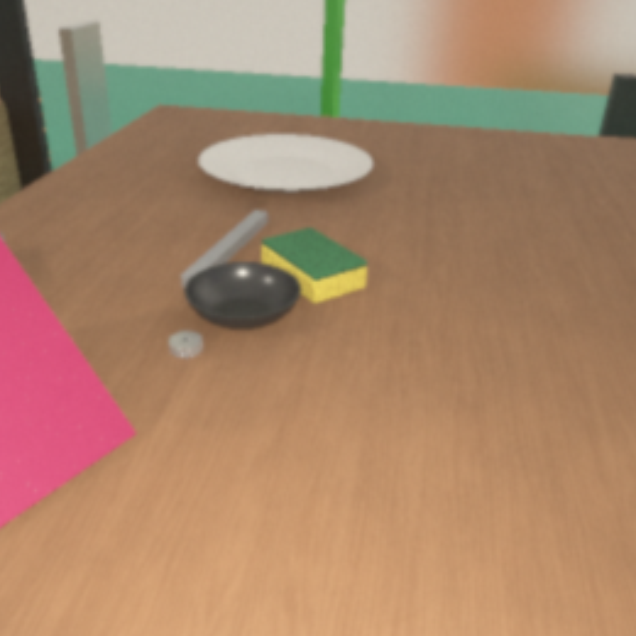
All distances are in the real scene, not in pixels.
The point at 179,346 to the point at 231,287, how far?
4 inches

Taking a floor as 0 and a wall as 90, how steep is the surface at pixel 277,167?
1°

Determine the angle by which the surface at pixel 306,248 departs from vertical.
90°

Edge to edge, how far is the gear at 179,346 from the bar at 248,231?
3 inches

